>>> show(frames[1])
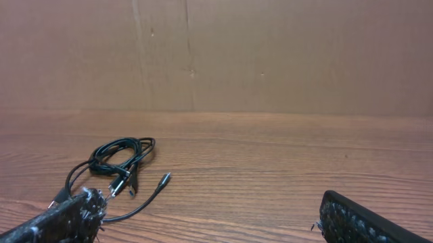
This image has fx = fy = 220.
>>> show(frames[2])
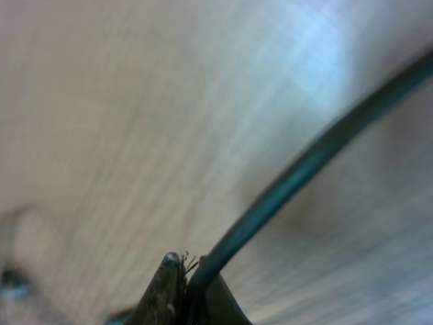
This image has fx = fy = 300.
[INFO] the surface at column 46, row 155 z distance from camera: 194 millimeters
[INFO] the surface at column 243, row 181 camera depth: 135 millimeters
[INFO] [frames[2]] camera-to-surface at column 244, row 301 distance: 152 millimeters
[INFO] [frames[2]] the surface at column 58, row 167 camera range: 191 millimeters
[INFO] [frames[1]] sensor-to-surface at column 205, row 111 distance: 652 millimeters
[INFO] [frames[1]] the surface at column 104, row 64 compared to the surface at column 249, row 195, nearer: The surface at column 249, row 195
